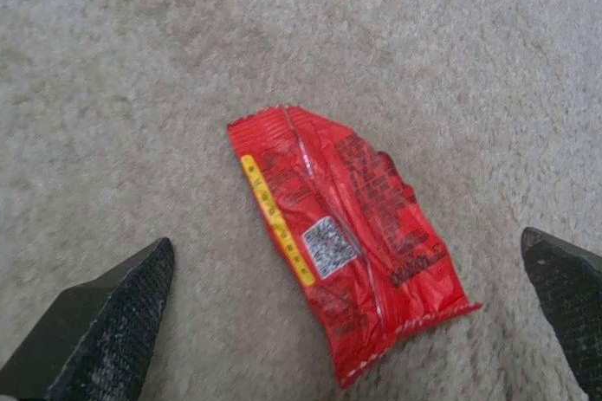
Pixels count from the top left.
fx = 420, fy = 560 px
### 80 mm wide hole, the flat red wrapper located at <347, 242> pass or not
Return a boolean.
True

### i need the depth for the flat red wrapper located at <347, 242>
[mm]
139

